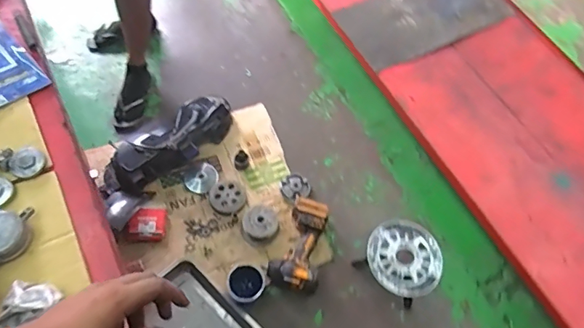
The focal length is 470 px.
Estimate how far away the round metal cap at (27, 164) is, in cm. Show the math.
Opposite edges: (8, 162), (46, 162)
Actual span ≈ 6.4 cm
Span in the image = 46 - 8 = 38 px
Distance from the camera = focal length × actual span / span in the image = 470 × 6.4 / 38 = 79.2 cm
